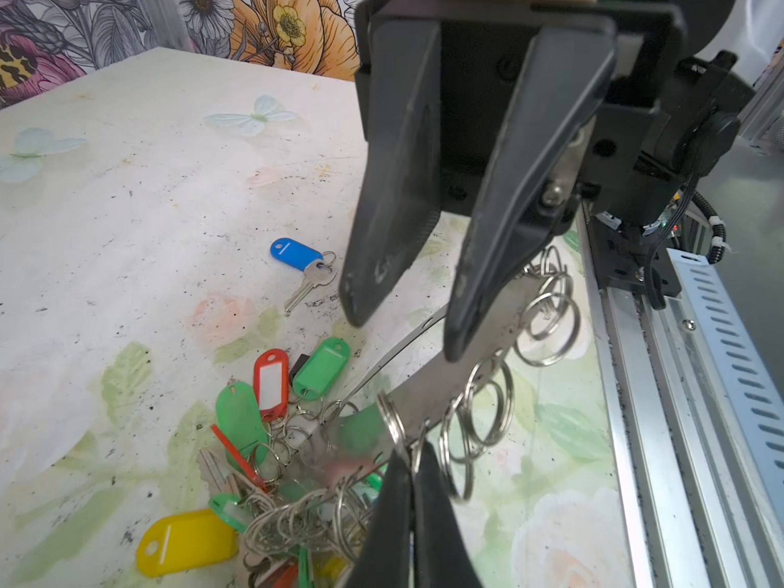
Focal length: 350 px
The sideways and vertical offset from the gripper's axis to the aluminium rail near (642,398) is 16.4 centimetres to the right and 9.9 centimetres down.
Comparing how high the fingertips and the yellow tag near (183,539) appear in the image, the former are higher.
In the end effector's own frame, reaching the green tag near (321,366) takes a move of 5.8 centimetres to the left, 6.8 centimetres down and 11.5 centimetres forward.
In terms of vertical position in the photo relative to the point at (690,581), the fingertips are further up.
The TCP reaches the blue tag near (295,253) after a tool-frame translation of 9.9 centimetres to the left, 3.7 centimetres down and 21.6 centimetres forward.
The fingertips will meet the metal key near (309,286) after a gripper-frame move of 8.2 centimetres to the left, 5.2 centimetres down and 18.7 centimetres forward.
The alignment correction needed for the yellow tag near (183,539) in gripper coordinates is 10.9 centimetres to the left and 9.6 centimetres down.
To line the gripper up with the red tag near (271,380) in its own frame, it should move 8.8 centimetres to the left and 7.1 centimetres down.
